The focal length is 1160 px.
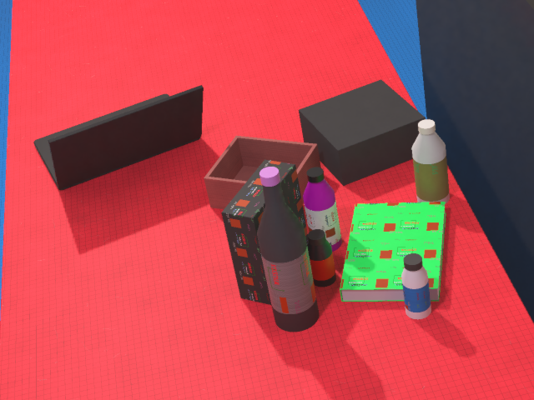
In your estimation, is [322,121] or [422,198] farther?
[322,121]

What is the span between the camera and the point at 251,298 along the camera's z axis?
2014 millimetres

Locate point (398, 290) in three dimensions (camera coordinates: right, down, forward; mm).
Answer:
(220, 152, 1944)

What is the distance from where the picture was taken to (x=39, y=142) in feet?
8.353

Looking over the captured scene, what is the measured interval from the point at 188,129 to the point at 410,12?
243.6cm

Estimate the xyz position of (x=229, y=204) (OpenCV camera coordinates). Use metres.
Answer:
(-0.062, 0.008, 1.931)

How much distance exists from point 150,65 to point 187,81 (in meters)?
0.139

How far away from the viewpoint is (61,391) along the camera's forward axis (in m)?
1.910

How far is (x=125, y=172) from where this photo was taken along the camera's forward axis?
241.3 cm

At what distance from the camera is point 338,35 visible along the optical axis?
274.9 centimetres

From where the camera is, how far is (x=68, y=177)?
236.4cm

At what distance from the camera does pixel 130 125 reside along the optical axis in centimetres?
229.1

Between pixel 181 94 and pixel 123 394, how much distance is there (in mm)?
661

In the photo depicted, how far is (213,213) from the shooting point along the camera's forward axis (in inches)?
88.41

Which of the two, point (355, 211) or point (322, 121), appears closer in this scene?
point (355, 211)

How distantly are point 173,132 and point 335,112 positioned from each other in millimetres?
342

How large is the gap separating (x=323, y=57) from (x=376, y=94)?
14.21 inches

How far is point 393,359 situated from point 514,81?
1.047m

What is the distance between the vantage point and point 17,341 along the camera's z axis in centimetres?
203.1

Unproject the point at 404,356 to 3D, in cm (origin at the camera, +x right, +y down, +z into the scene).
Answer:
(21.9, 24.9, 184.9)
